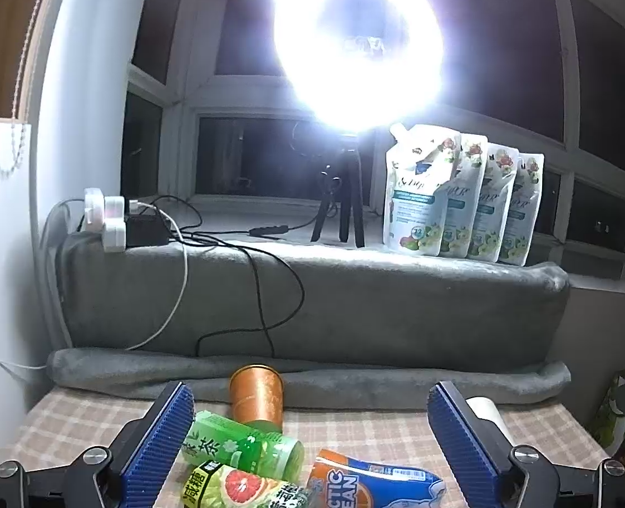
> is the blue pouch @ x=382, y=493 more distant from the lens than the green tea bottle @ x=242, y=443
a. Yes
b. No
b.
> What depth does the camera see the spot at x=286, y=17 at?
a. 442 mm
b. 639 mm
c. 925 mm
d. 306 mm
a.
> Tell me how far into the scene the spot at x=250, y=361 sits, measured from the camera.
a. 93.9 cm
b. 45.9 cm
b.
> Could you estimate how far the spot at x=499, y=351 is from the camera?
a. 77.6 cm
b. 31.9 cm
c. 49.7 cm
c.
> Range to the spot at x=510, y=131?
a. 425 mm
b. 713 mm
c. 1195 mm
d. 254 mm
c.
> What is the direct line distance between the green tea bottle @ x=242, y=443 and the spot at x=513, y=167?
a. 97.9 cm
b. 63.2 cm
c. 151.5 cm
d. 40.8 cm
b.
